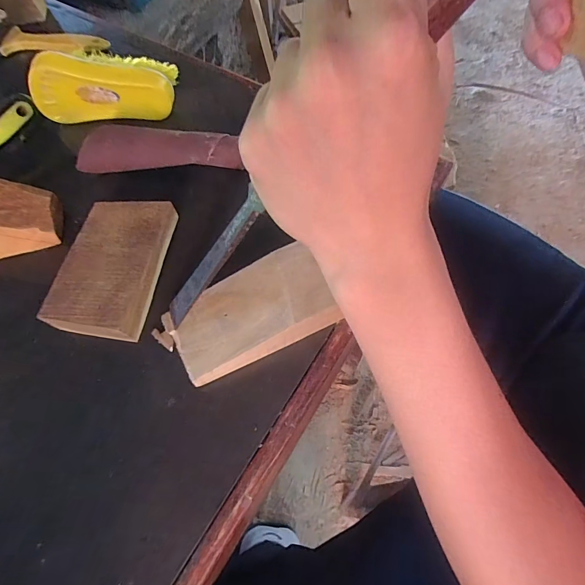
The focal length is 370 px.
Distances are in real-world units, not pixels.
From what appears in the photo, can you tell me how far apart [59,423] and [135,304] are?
9.0cm

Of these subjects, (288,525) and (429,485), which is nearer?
(429,485)

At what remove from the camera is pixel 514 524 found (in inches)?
6.22

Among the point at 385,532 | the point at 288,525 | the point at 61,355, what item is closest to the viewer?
the point at 61,355

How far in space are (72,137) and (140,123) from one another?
7.2cm

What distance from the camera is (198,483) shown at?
0.730 feet

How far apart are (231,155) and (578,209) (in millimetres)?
1296

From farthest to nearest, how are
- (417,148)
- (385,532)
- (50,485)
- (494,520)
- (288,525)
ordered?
(288,525) > (385,532) > (50,485) > (494,520) > (417,148)

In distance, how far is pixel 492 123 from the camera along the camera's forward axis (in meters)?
1.35

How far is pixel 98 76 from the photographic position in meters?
0.32

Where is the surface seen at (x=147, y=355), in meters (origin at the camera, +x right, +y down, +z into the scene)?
(-0.101, 0.044, 0.257)

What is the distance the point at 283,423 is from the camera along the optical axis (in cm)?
23.5

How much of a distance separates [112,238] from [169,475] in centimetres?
16.7

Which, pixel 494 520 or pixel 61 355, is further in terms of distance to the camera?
pixel 61 355

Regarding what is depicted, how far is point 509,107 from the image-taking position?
1391mm

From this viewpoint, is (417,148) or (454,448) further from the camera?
(454,448)

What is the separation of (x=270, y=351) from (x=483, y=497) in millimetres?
145

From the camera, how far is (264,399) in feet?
0.80

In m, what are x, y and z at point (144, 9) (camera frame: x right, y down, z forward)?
(-0.290, -0.552, 0.718)

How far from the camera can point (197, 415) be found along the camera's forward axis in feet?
0.79

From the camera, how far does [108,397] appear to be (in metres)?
0.25

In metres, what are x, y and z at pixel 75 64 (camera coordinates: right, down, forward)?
(-0.187, -0.197, 0.317)

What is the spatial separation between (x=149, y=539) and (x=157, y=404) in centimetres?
7.5
